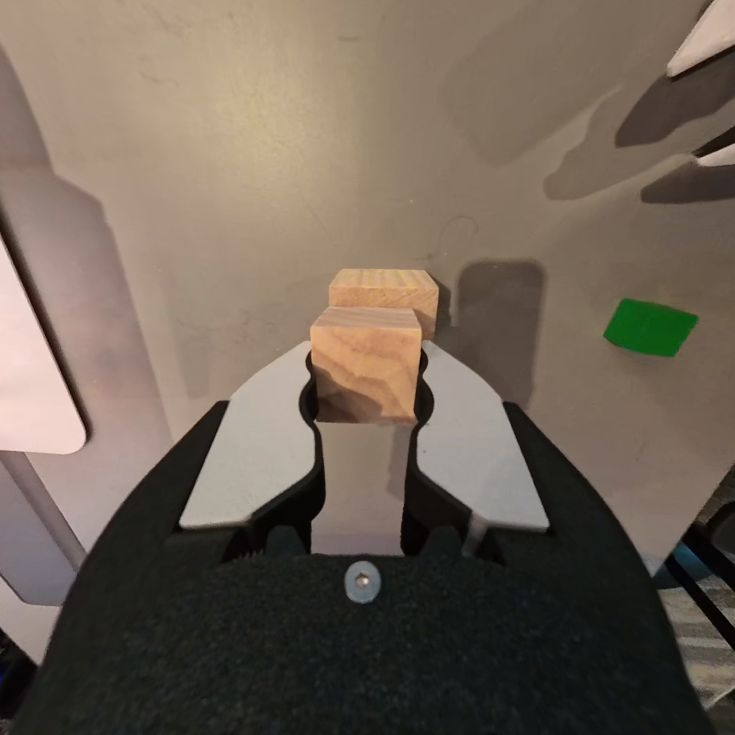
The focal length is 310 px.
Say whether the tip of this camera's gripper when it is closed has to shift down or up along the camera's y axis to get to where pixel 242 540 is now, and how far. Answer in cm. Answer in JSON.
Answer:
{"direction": "down", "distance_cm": 4.4}

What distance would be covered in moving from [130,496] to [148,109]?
7.50 inches

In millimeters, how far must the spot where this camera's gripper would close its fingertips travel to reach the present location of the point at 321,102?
123

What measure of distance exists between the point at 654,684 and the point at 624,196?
0.206 metres

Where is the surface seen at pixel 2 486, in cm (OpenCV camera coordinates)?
(-33.4, 10.9, 28.2)

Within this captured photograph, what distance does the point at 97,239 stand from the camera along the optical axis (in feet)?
0.603

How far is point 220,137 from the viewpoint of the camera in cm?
15.9

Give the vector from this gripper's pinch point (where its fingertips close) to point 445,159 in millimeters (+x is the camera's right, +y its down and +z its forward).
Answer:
(41, -98, 17)

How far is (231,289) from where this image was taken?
19.4 cm

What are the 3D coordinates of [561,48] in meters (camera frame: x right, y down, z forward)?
(0.088, -0.144, 0.140)

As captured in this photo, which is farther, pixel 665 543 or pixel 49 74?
pixel 665 543

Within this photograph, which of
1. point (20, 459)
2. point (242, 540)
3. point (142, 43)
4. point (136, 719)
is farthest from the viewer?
point (20, 459)

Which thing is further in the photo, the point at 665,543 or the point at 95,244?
the point at 665,543

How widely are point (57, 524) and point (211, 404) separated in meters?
0.236

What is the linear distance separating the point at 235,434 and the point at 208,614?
0.041 metres

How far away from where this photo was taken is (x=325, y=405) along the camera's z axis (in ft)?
0.386

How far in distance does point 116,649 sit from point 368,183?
0.189m

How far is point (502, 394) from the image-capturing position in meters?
0.221

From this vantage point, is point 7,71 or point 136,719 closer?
point 136,719

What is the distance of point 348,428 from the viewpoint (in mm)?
240

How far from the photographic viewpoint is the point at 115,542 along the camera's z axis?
0.058 metres

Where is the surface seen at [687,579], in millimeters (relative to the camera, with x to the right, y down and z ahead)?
(1235, 820, 1191)

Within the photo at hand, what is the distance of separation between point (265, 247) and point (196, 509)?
0.518ft

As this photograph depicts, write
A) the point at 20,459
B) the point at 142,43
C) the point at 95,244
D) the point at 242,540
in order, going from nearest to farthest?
the point at 242,540 < the point at 142,43 < the point at 95,244 < the point at 20,459

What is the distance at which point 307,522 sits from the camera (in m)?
0.075

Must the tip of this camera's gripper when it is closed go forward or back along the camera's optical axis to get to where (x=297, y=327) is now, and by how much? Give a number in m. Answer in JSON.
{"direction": "forward", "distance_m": 0.061}

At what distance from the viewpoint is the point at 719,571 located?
0.510 metres
